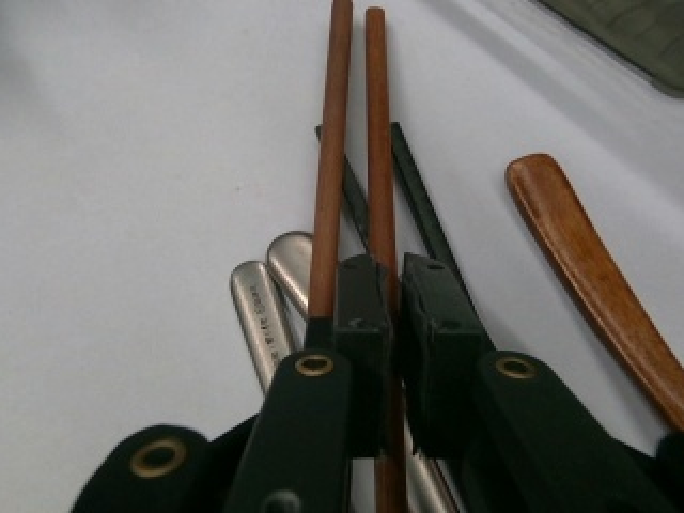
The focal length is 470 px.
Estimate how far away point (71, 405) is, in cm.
12.8
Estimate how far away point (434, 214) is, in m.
0.138
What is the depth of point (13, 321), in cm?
14.1
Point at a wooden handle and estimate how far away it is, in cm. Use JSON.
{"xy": [541, 191], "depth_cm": 13.4}
